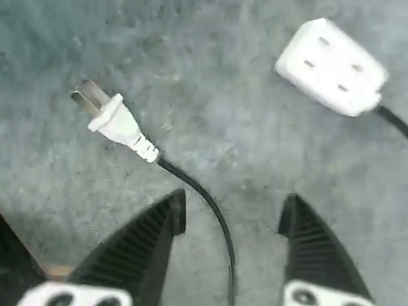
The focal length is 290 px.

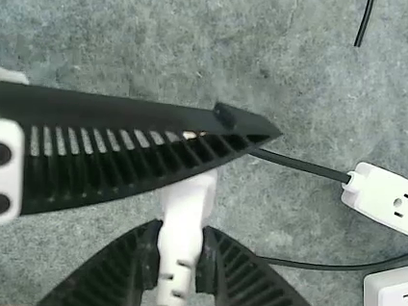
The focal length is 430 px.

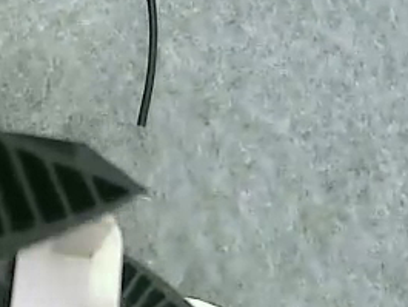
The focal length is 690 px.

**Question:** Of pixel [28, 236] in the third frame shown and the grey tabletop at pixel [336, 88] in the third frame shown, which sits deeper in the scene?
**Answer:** grey tabletop at pixel [336, 88] in the third frame shown

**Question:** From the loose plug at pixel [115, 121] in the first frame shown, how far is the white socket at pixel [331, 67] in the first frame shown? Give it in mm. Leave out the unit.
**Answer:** 112

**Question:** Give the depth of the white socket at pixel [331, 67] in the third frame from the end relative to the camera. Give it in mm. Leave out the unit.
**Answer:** 142

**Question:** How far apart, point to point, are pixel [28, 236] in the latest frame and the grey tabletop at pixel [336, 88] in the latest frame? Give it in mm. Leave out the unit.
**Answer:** 285

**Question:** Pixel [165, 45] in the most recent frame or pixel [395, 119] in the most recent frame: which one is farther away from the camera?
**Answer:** pixel [395, 119] in the most recent frame

